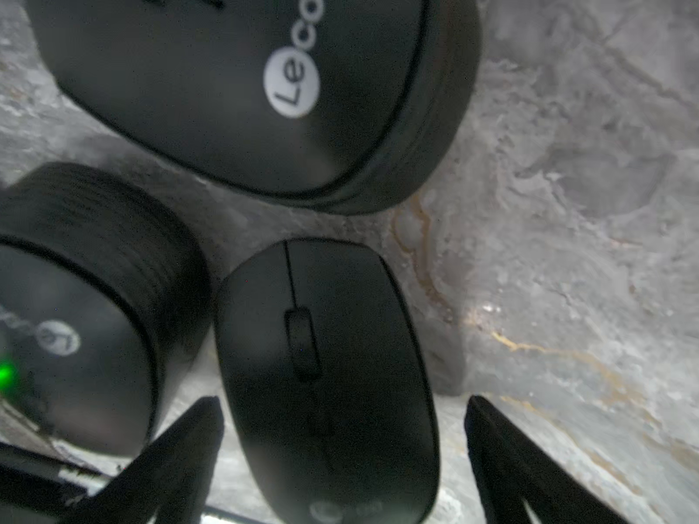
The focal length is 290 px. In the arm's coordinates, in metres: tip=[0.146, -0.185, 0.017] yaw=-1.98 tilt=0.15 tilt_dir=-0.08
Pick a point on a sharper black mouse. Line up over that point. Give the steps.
Sharper black mouse: at (306, 101)
Going straight down, the gripper lands at: (344, 417)
Gap right in the picture ≈ -0.005 m
Gap up in the picture ≈ 0.085 m
Picture right, in the arm's axes = (cos(yaw), sin(yaw)) = (cos(-1.98), sin(-1.98)) = (-0.398, -0.917)
Picture up, in the arm's axes = (-sin(yaw), cos(yaw)) = (0.917, -0.398)
Move = gap right × picture right + gap up × picture up = -0.005 × (-0.398, -0.917) + 0.085 × (0.917, -0.398) = (0.080, -0.029) m
Target = tip + move = (0.146, -0.185) + (0.080, -0.029) = (0.226, -0.214) m
Distance to move = √(0.080² + (-0.029)²) = 0.085 m
Lined up to begin with (within 0.02 m)? 0.085 ≥ 0.02, so no
